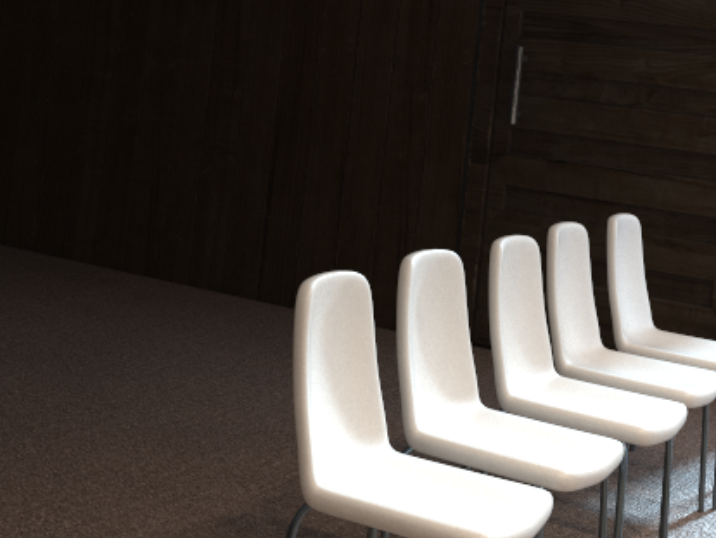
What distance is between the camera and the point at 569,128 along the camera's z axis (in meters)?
7.37

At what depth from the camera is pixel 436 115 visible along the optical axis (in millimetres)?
7616

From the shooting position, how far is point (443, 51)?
756 cm

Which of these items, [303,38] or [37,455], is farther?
[303,38]

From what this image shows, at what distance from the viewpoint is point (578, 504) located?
533cm

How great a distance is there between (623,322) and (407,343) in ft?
6.28

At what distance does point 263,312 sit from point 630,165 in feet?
6.49

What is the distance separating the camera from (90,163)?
856 cm

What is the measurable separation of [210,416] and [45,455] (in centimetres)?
88

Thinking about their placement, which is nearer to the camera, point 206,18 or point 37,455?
point 37,455

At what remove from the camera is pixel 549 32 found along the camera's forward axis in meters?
7.39

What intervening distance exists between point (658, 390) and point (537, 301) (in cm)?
46

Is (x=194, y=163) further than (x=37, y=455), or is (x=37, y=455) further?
(x=194, y=163)

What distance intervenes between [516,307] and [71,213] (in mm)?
4394

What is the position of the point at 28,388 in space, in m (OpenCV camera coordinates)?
(-1.24, 0.45, 5.82)

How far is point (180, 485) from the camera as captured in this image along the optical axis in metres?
4.93

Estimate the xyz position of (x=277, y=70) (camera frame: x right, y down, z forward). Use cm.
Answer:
(-42, -104, 798)

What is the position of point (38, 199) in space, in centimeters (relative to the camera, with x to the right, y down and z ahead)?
(-184, -38, 875)

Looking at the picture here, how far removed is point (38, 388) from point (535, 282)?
6.70 feet

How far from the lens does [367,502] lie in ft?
11.2

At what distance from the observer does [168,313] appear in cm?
753
